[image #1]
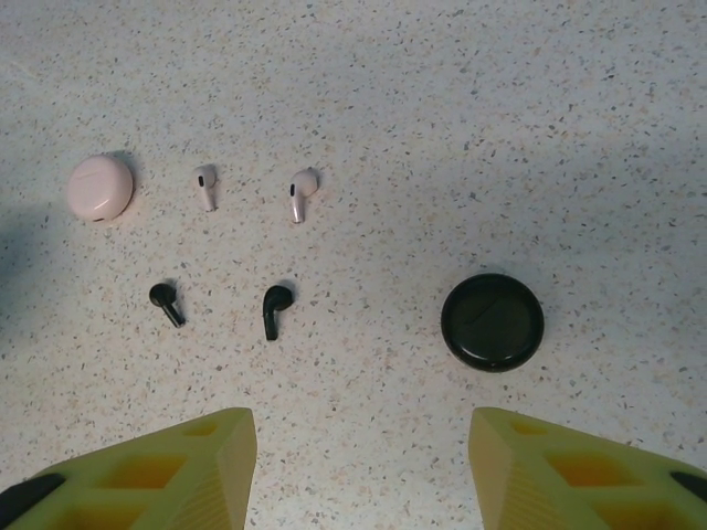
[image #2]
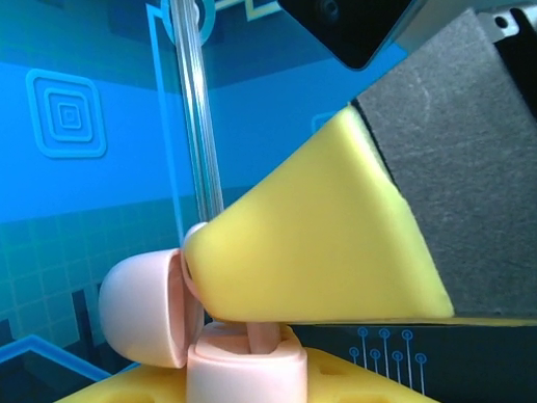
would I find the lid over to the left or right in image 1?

right

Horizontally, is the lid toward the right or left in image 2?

left

